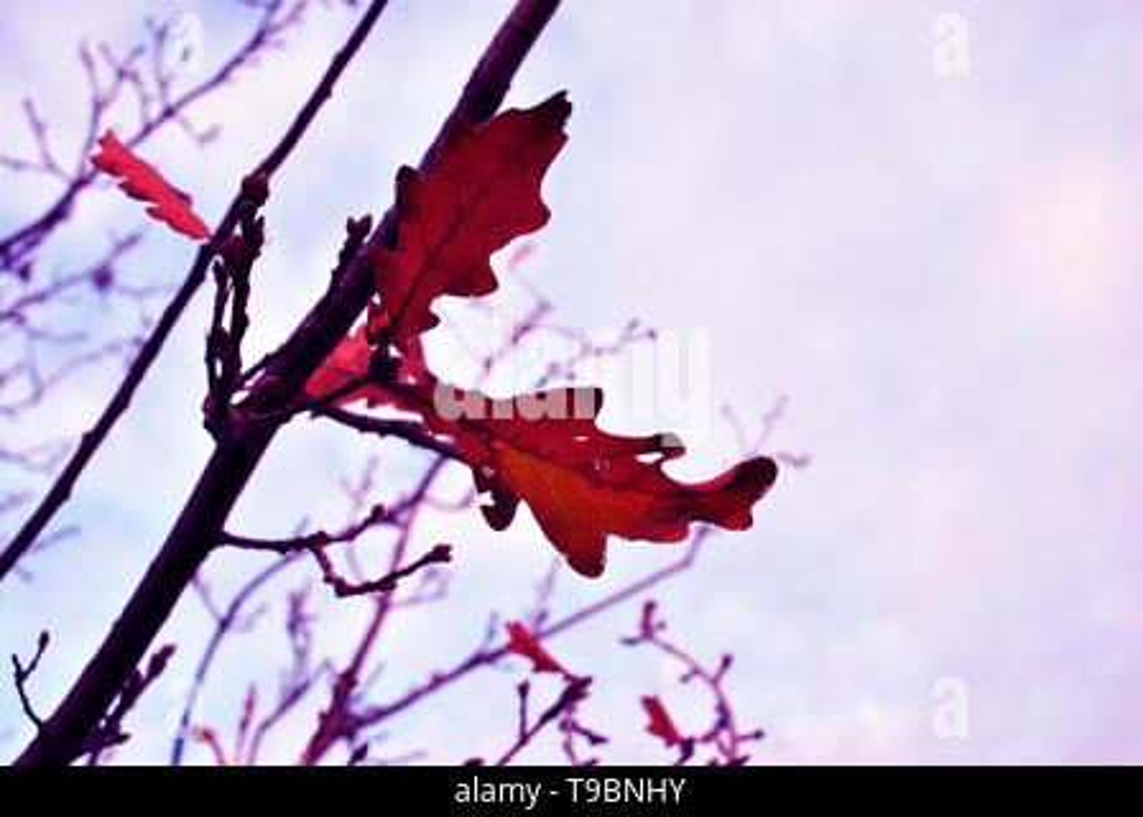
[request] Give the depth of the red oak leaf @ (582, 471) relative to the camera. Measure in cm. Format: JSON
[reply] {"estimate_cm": 29.8}
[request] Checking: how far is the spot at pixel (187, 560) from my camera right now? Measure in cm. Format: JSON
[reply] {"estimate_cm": 33.1}
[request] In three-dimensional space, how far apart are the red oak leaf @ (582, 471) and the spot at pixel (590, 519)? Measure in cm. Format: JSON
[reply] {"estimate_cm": 1.3}
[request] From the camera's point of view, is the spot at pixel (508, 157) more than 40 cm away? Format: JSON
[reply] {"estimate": false}
